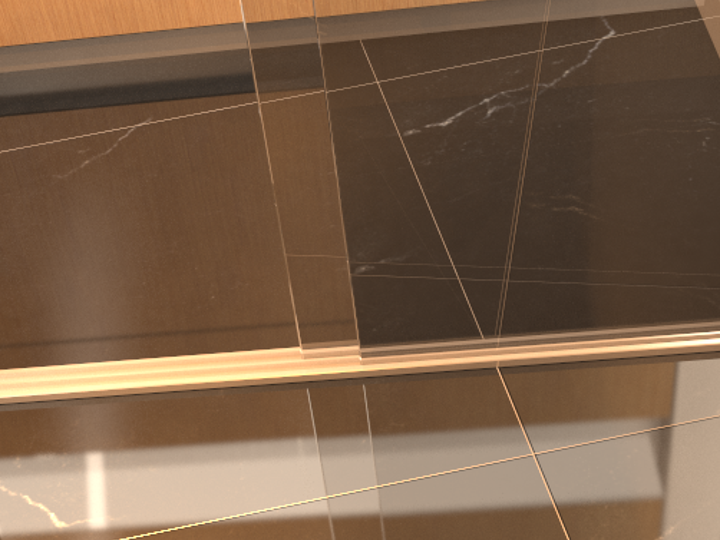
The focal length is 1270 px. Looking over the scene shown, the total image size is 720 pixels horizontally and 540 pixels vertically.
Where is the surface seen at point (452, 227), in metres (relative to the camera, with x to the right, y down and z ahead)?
(0.16, -0.07, 2.18)

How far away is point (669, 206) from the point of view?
2.16 metres

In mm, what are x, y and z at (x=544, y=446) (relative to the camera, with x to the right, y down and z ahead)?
(319, 306, 2202)

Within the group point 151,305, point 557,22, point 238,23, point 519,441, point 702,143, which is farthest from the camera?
point 238,23

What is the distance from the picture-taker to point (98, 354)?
98.7 inches

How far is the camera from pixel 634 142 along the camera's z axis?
2.08 meters

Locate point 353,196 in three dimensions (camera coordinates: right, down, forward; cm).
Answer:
(-1, -12, 214)

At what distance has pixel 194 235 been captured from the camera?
279 cm

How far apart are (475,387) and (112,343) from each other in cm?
74

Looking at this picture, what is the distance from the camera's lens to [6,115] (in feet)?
10.8

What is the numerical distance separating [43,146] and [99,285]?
2.02 ft

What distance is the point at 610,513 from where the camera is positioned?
2.07 metres

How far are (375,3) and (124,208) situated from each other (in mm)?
1152

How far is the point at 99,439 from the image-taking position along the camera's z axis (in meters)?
2.32

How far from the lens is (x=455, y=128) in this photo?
6.75ft

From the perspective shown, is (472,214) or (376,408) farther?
(376,408)

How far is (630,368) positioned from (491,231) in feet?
1.29

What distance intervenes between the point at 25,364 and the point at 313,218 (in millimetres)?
715

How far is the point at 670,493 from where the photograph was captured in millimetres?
2093

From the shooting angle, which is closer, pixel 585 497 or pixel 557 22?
pixel 557 22

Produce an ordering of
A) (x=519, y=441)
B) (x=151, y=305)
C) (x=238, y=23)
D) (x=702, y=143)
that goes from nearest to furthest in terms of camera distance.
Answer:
(x=702, y=143)
(x=519, y=441)
(x=151, y=305)
(x=238, y=23)

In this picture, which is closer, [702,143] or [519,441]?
[702,143]

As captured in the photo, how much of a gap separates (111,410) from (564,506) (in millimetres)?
865
